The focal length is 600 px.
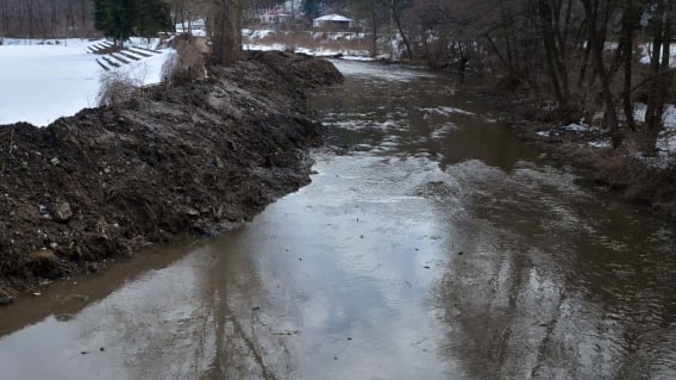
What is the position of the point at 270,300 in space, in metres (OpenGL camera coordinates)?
(-0.85, -1.39, -7.56)

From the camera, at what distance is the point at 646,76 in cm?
1526

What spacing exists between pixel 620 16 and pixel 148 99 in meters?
15.1

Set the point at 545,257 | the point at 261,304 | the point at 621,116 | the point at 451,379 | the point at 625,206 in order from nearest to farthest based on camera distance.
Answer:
the point at 451,379
the point at 261,304
the point at 545,257
the point at 625,206
the point at 621,116

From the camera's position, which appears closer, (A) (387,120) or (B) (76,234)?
(B) (76,234)

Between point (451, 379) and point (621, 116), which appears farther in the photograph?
point (621, 116)

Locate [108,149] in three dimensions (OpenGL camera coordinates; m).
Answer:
(-4.00, 0.71, -10.34)

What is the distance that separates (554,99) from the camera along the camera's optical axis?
24362 mm

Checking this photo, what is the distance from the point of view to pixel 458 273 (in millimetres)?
8655

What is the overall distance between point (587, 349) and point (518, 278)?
1945mm

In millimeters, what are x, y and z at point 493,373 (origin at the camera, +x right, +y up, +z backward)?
(1561, -1844, -6178)

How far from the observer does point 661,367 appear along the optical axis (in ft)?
21.0

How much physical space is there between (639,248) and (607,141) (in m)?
8.24

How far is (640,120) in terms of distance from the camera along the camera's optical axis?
58.2 feet

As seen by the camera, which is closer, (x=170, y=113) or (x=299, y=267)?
(x=299, y=267)

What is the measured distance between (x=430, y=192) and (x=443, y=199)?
0.55m

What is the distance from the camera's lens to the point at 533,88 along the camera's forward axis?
27019 millimetres

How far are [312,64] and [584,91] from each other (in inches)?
693

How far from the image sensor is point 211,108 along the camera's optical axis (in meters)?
15.2

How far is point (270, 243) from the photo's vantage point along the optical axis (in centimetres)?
951

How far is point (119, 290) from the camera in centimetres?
770

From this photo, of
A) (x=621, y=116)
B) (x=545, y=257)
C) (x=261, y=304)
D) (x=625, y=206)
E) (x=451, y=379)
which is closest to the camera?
(x=451, y=379)

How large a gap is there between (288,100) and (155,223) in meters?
13.3
